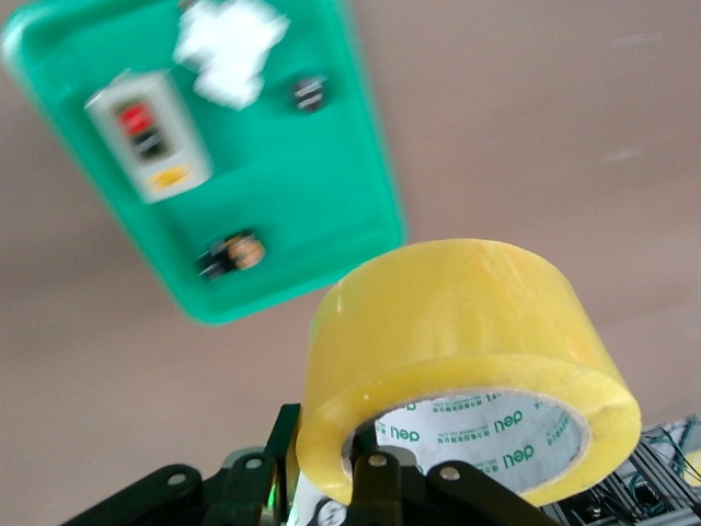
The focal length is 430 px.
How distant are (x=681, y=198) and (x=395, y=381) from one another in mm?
626

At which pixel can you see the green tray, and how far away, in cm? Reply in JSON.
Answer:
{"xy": [296, 164], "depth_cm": 44.1}

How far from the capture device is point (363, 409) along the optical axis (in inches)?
4.58

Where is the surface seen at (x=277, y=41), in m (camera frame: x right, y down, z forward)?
(-0.068, -0.203, 0.377)

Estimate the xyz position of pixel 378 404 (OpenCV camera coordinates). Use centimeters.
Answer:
(0.7, 3.7, 11.5)

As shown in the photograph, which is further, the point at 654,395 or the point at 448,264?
the point at 654,395

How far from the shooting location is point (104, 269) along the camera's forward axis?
46.2 cm

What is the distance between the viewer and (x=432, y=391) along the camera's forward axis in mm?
111

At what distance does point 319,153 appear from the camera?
43.9cm

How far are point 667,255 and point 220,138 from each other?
0.622 metres

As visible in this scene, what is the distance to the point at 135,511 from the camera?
0.097 metres

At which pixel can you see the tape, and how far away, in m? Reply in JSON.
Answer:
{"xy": [460, 319], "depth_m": 0.111}

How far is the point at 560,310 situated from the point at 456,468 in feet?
0.173

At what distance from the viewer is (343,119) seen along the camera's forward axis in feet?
1.384

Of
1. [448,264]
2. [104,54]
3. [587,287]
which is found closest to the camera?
[448,264]

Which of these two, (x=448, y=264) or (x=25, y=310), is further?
(x=25, y=310)

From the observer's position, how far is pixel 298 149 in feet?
1.423

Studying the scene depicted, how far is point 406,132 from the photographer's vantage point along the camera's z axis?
17.45 inches

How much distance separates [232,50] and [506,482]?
1.171 feet
